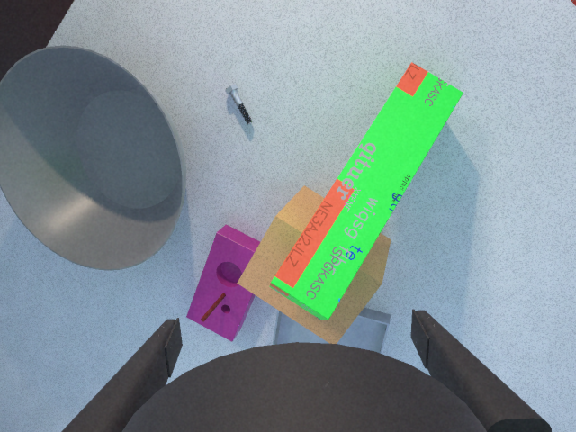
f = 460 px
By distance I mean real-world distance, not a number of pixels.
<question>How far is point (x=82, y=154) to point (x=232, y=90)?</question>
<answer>8.9 in</answer>
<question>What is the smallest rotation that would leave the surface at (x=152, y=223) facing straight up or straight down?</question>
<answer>58°</answer>
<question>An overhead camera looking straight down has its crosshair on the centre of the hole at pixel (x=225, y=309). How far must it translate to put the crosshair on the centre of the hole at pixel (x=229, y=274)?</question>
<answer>1.9 in</answer>
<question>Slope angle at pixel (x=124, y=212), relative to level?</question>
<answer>56°</answer>
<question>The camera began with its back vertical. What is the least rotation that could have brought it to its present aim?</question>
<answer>65°</answer>
